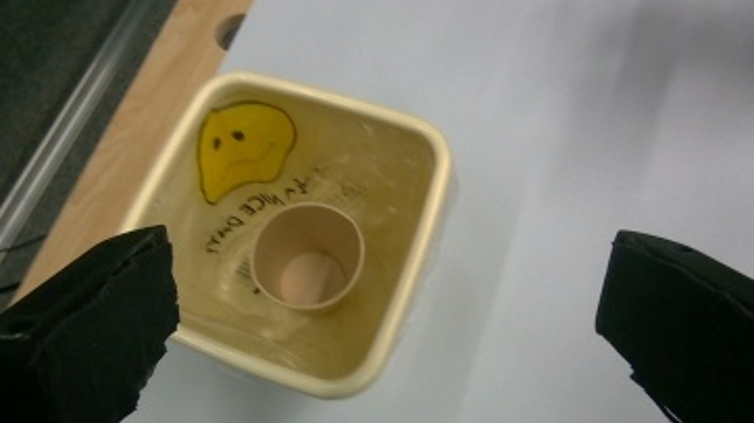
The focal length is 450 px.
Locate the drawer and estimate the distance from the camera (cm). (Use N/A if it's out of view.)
N/A
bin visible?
Yes
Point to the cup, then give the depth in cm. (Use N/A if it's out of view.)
(x=307, y=259), 37.8 centimetres
